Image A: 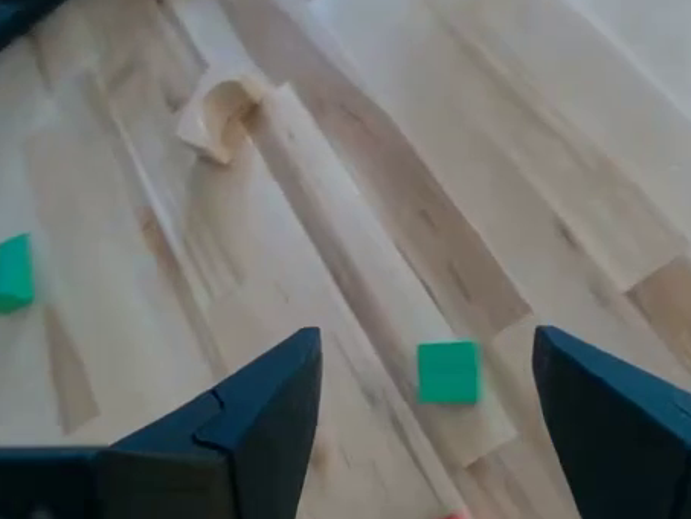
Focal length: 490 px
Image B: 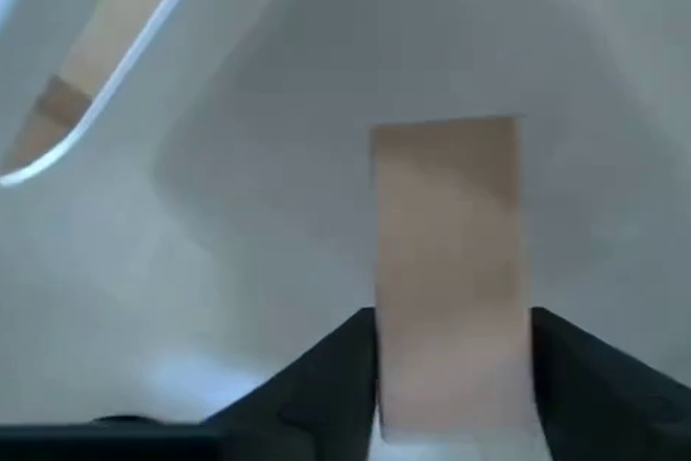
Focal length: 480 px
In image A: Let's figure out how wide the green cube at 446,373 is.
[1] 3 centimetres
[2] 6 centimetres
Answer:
1
